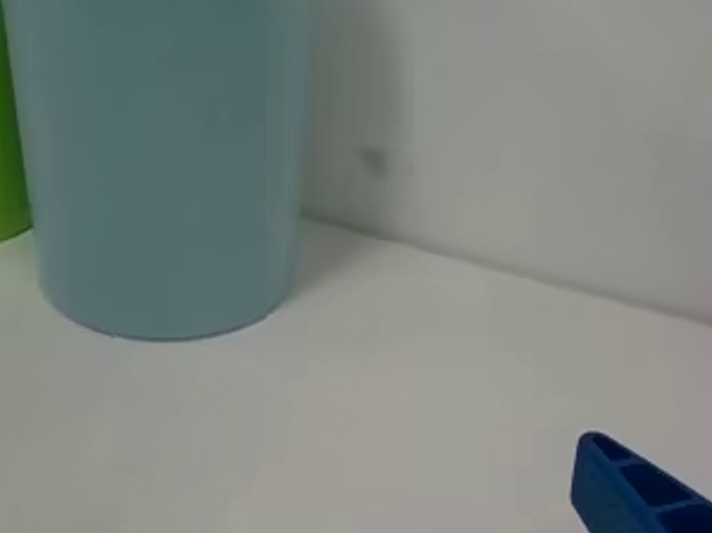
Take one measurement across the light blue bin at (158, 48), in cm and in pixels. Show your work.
Physical span ≈ 14.2 cm
Edge pixels: (18, 99), (306, 92)
Span in the image = √((306 - 18)² + (99 - 92)²) = 288 px
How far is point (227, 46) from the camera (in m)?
0.42
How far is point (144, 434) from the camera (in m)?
0.43
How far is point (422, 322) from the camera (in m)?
0.50
